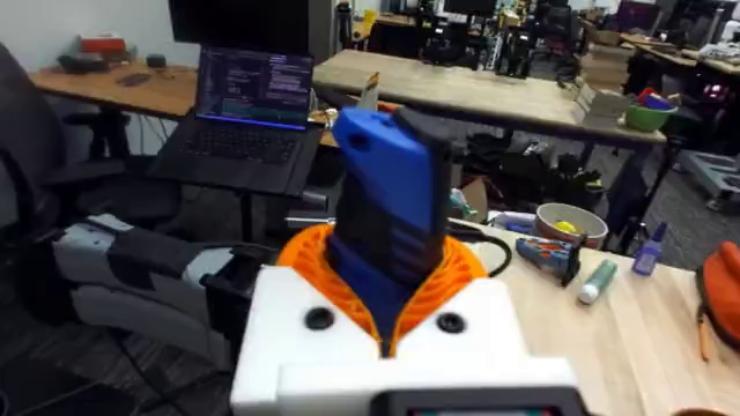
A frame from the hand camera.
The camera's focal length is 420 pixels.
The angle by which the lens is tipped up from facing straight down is 63°.
